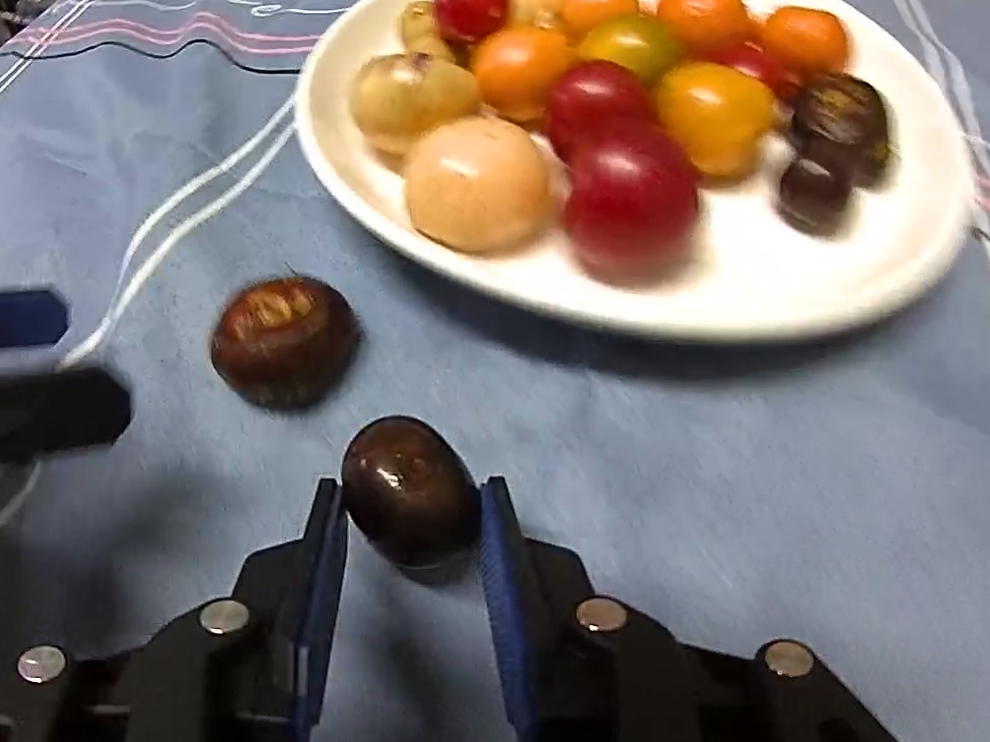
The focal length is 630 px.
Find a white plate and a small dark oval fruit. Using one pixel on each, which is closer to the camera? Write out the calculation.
White plate: pixel (759, 278), depth ≈ 16.7 cm
Small dark oval fruit: pixel (409, 490), depth ≈ 10.9 cm
Comparison: 10.9 < 16.7
Closer: small dark oval fruit
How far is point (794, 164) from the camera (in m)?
0.166
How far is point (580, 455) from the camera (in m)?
0.150
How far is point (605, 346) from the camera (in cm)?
16.6
